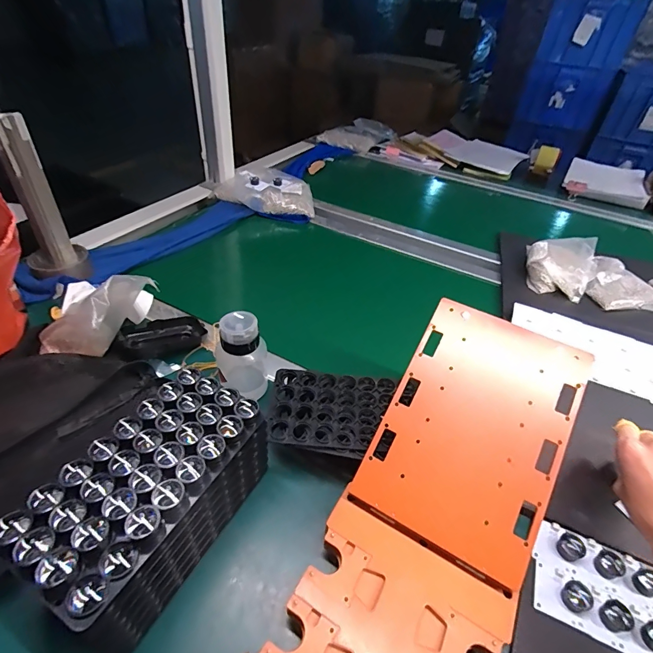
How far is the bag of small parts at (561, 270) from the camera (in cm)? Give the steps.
Edges: (525, 267), (596, 267)
Physical size ≈ 14.1 cm
Apparent size = 596 - 525 = 71 px
Focal length ≈ 380 px
Distance from the camera = focal length · physical size / apparent size = 380 · 14.1 / 71 = 75.5 cm
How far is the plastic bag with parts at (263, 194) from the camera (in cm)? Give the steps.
Edges: (213, 190), (313, 202)
Physical size ≈ 25.1 cm
Apparent size = √((313 - 213)² + (202 - 190)²) = 101 px
Distance from the camera = focal length · physical size / apparent size = 380 · 25.1 / 101 = 94.4 cm
